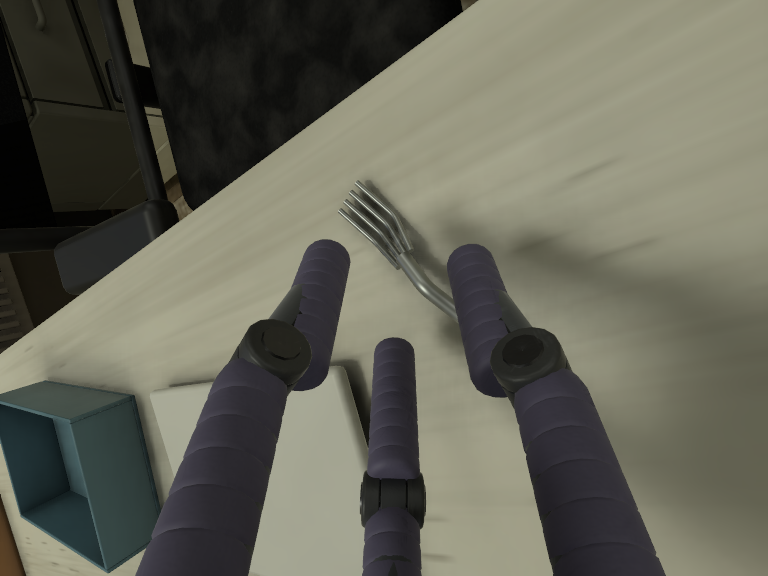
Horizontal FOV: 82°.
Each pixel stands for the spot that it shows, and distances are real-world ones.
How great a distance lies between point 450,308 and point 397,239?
3.4 cm

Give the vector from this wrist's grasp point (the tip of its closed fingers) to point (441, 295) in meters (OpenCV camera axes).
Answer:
(0.016, -0.006, 0.024)

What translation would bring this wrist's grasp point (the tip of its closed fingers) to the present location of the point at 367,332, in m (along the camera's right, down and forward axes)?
(-0.011, 0.011, 0.060)

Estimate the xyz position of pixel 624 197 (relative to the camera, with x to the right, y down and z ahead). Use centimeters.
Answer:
(7.0, -2.6, 12.9)

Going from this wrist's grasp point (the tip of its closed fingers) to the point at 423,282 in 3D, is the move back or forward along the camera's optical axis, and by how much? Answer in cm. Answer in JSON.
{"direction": "forward", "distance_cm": 2.5}

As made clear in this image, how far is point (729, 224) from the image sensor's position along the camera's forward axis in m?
0.117

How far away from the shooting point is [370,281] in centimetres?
18.4

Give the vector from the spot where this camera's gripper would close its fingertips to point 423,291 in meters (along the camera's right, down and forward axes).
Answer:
(0.010, -0.007, 0.025)

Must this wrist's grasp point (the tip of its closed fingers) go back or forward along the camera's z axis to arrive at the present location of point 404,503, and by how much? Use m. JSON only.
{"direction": "back", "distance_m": 0.019}

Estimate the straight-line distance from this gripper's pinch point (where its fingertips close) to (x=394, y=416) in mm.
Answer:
28

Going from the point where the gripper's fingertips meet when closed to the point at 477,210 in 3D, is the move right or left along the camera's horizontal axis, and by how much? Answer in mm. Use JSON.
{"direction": "right", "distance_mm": 29}

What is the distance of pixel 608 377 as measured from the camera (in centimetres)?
14.0

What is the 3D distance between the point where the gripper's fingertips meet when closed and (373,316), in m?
0.058

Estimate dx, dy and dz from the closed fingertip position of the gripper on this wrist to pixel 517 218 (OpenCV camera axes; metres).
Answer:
(0.040, -0.031, 0.017)

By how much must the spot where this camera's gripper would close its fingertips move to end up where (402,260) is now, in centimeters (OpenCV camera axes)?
(0.3, -1.8, 3.1)

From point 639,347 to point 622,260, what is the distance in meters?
0.027

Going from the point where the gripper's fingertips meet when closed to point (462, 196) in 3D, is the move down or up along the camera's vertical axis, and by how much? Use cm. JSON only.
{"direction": "up", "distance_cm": 4.1}

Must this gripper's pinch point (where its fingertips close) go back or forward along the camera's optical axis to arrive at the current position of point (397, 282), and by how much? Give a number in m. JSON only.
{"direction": "forward", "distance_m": 0.047}

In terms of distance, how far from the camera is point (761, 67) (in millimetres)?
108
